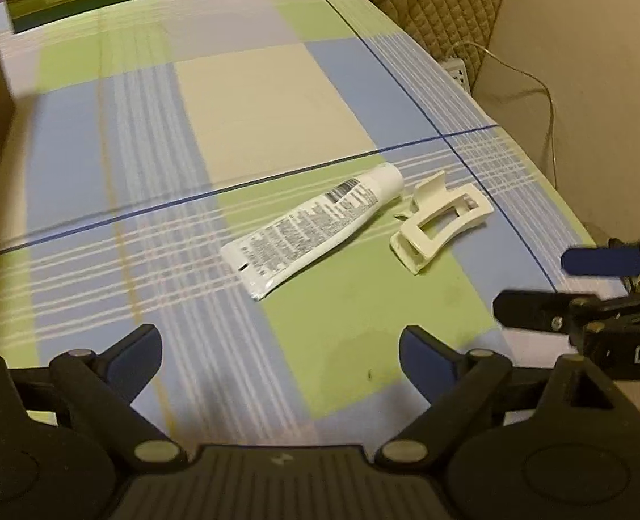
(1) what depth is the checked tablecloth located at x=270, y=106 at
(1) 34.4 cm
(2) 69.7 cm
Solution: (1) 34.4 cm
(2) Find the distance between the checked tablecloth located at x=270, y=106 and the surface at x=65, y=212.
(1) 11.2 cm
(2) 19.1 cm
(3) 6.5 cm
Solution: (2) 19.1 cm
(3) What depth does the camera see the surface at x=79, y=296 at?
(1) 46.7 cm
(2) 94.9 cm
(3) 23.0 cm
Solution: (3) 23.0 cm
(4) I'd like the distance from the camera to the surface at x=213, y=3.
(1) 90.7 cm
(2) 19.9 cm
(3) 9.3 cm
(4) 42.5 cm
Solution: (4) 42.5 cm
